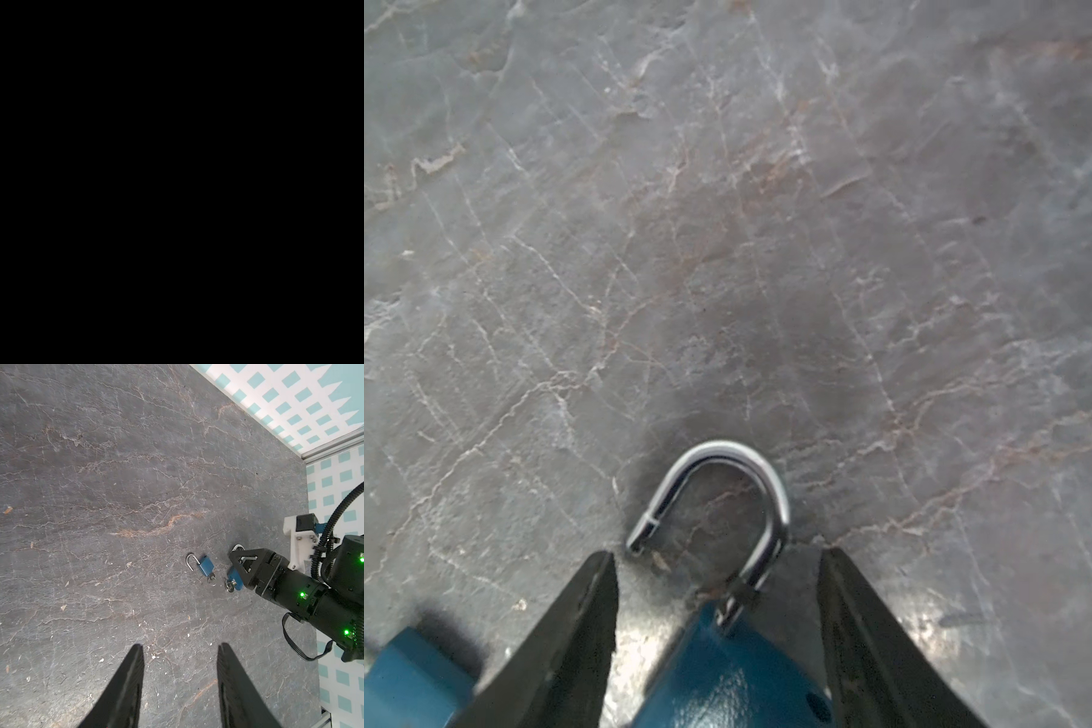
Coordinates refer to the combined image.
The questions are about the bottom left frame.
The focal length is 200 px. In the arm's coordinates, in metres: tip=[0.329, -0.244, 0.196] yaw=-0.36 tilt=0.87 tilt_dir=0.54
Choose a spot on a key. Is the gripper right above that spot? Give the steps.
Key: pixel (231, 587)
Where the gripper would land: (84, 610)
Gap right in the picture ≈ 0.260 m
Gap up in the picture ≈ 0.017 m
Picture right, in the arm's axes = (cos(yaw), sin(yaw)) = (cos(-0.36), sin(-0.36)) = (0.936, -0.352)
Picture up, in the arm's axes = (-sin(yaw), cos(yaw)) = (0.352, 0.936)
Move = gap right × picture right + gap up × picture up = 0.260 × (0.936, -0.352) + 0.017 × (0.352, 0.936) = (0.249, -0.076) m
New position = tip + move = (0.329, -0.244) + (0.249, -0.076) = (0.578, -0.320) m
Distance to move = √(0.249² + (-0.076)²) = 0.260 m
Lined up (within 0.02 m)? 0.260 ≥ 0.02, so no
